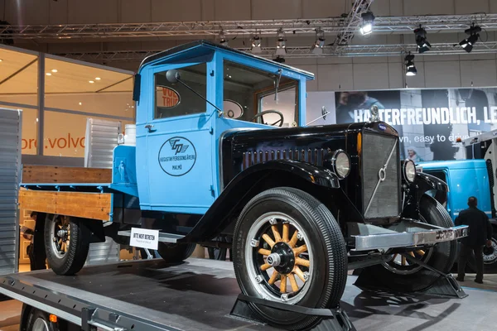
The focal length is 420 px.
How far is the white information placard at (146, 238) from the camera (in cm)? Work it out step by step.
Endpoints: (129, 237), (158, 240)
Physical size ≈ 22.9 cm
Size in pixels = √((158 − 129)² + (240 − 237)²) = 29 px
Depth = focal length × physical size ÷ size in pixels = 420 × 22.9 ÷ 29 = 331.7 cm
